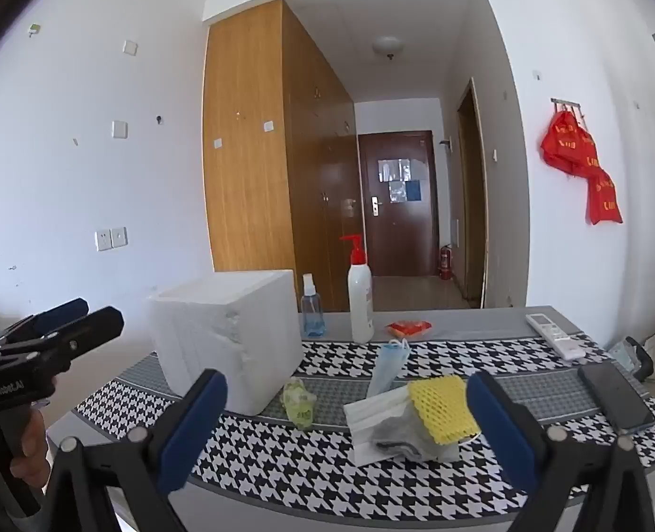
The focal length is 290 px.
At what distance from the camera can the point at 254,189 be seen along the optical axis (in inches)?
63.47

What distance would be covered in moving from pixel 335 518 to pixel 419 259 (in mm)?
3902

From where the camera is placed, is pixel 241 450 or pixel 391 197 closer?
pixel 241 450

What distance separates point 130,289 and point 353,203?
2.71 m

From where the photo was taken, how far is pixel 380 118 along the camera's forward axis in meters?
3.63

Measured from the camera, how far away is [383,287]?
3522 millimetres

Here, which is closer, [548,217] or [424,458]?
[424,458]

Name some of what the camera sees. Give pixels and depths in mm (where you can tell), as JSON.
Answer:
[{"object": "small blue spray bottle", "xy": [313, 308], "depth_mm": 569}, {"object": "clear bag", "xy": [402, 433]}, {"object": "table", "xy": [440, 492], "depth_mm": 188}, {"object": "crumpled green-and-white wrapper", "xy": [301, 402], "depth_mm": 313}, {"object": "light-blue face mask", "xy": [388, 364], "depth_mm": 322}, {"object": "white remote control", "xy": [554, 334], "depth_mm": 394}]

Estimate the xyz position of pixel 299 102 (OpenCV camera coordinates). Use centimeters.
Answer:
(-20.0, -109.3, 170.6)

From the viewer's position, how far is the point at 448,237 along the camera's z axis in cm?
369.7

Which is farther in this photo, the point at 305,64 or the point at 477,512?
the point at 305,64

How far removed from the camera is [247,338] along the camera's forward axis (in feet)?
1.08

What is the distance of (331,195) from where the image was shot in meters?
2.46

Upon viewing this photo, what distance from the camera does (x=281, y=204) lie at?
5.213ft

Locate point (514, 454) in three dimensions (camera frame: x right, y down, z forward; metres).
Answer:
(0.053, 0.053, 0.056)

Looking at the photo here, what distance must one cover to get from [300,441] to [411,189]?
382.4 cm

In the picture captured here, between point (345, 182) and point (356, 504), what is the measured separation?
3007 mm

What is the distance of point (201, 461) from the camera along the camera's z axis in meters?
0.25
